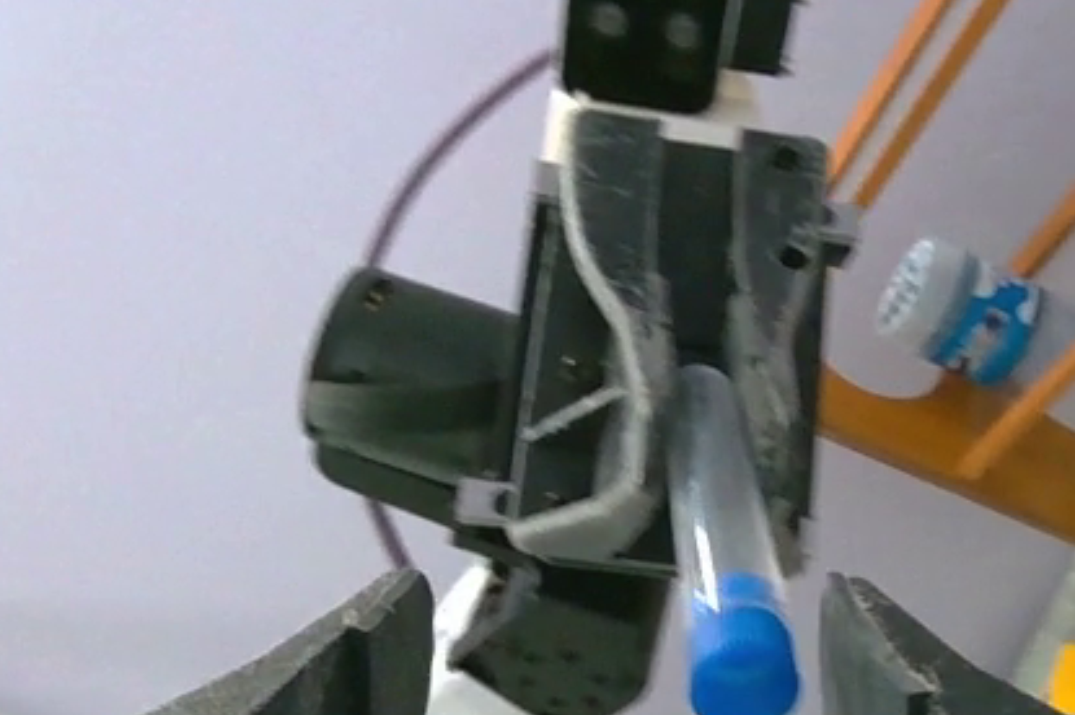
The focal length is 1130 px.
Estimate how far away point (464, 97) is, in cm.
71.9
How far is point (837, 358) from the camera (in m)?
0.686
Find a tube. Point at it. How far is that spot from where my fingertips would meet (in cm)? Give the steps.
Where the fingertips would meet: pixel (626, 600), depth ≈ 14.9 cm
Tube: pixel (744, 682), depth ≈ 12.1 cm
Ahead = object depth − fingertip depth = 12.1 − 14.9 = -2.8 cm
Right of the fingertips ≈ 1.4 cm
Down from the fingertips ≈ 0.5 cm
Distance = √(ahead² + right² + down²) = √((-2.8)² + 1.4² + 0.5²) = 3.2 cm
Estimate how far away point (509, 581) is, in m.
0.371
